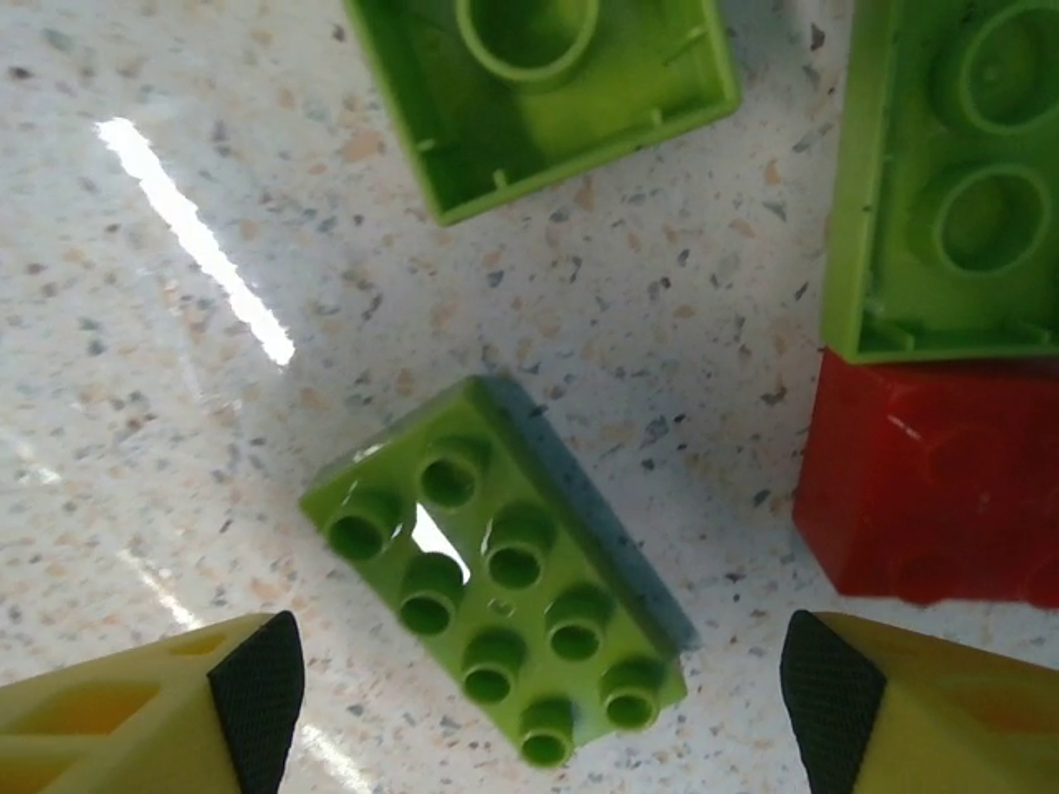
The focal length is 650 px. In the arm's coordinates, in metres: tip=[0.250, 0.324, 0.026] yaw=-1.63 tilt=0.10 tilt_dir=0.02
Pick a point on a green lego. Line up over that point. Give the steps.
Green lego: at (497, 637)
Going straight down, the gripper lands at: (541, 621)
Error right in the image ≈ -0.007 m
Error up in the image ≈ -0.004 m
Image right, in the arm's axes = (cos(yaw), sin(yaw)) = (cos(-1.63), sin(-1.63)) = (-0.059, -0.998)
Image up, in the arm's axes = (-sin(yaw), cos(yaw)) = (0.998, -0.059)
Move = error right · image right + error up · image up = -0.007 · (-0.059, -0.998) + (-0.004) · (0.998, -0.059) = (-0.004, 0.007) m
New position = tip + move = (0.250, 0.324) + (-0.004, 0.007) = (0.246, 0.331) m
Length of the move = √((-0.004)² + 0.007²) = 0.008 m
Already lined up (within 0.02 m)? 0.008 < 0.02, so yes
